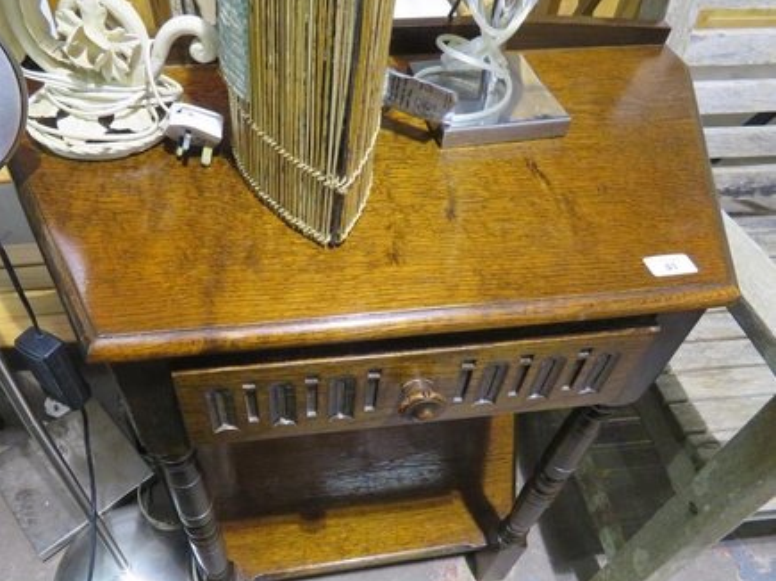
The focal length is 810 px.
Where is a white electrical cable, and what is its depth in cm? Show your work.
Location: (102, 107)
Opposite edges: (27, 122), (181, 97)
Size in the image = √((181 - 27)² + (122 - 97)²) = 156 px
Real size ≈ 16.5 cm
Depth = focal length · real size / size in the image = 810 · 16.5 / 156 = 85.7 cm
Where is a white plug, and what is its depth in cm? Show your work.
Location: (195, 129)
Opposite edges: (170, 109), (214, 147)
Size in the image = √((214 - 170)² + (147 - 109)²) = 58 px
Real size ≈ 5.9 cm
Depth = focal length · real size / size in the image = 810 · 5.9 / 58 = 82.4 cm
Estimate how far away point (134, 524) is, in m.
1.37
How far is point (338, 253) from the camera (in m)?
0.78
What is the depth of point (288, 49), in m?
0.69
